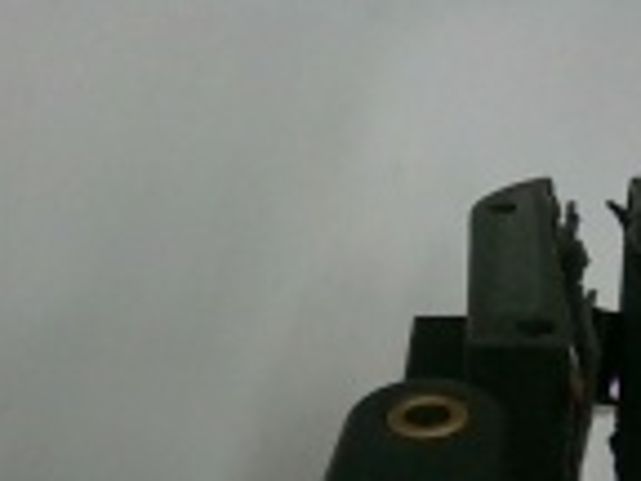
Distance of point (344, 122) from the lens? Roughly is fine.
Approx. 179mm
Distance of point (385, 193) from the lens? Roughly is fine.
Approx. 171mm
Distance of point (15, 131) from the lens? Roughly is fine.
Approx. 179mm
